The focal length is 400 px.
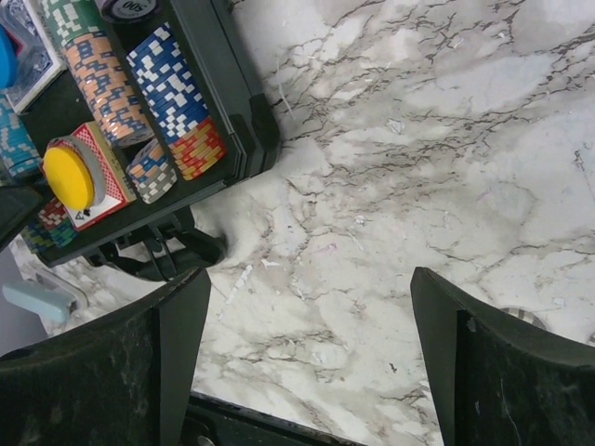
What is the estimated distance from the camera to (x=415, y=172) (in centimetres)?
24.5

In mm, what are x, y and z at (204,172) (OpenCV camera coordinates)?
(-60, -33, 268)

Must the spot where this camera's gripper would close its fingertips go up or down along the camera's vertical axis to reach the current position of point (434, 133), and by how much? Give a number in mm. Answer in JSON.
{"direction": "up", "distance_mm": 72}

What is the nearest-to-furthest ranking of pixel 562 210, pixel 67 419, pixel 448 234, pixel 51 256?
pixel 67 419
pixel 562 210
pixel 448 234
pixel 51 256

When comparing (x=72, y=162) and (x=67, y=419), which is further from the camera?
(x=72, y=162)

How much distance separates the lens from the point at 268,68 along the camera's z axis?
0.905 feet

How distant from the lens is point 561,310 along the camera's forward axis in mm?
224

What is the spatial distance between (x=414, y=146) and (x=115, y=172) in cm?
21.8

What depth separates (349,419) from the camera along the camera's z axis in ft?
1.163

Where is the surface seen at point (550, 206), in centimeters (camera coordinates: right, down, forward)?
(13.8, -0.9, 20.9)

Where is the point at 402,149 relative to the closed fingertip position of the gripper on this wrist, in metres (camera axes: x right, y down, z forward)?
(0.059, -0.065, 0.095)

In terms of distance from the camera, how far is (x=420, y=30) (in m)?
0.215

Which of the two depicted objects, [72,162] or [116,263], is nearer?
[72,162]

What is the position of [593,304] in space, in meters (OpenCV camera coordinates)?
(0.167, 0.046, 0.213)

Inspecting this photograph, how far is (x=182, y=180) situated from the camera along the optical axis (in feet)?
0.931

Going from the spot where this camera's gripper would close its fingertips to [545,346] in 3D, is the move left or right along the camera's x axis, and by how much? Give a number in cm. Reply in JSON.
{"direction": "right", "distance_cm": 4.1}

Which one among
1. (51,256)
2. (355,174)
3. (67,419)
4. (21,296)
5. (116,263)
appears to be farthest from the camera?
(21,296)

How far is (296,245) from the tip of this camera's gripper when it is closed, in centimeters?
16.8

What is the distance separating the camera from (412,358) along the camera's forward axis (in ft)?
0.964

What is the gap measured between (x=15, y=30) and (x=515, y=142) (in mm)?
345

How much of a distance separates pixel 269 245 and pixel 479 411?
0.848ft

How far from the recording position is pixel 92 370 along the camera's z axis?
0.077m

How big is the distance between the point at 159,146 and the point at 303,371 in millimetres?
226

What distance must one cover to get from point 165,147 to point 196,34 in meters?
0.077

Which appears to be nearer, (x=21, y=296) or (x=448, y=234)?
(x=448, y=234)

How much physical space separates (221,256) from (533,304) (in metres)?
0.240

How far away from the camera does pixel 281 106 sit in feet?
0.920
